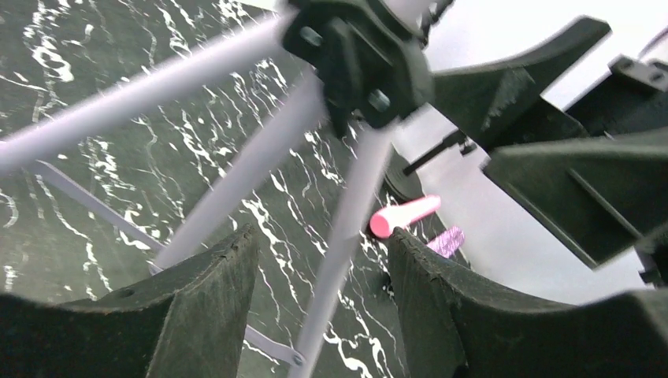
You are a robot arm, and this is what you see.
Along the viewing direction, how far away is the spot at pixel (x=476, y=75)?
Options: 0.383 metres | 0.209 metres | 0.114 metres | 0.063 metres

0.209 metres

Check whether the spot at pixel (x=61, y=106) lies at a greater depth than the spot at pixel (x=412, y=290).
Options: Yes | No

Yes

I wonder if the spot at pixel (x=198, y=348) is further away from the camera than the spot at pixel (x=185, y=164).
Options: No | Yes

No

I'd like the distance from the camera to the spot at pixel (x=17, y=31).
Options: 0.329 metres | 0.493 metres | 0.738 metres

0.329 metres

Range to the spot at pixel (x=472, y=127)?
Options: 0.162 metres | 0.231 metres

0.231 metres

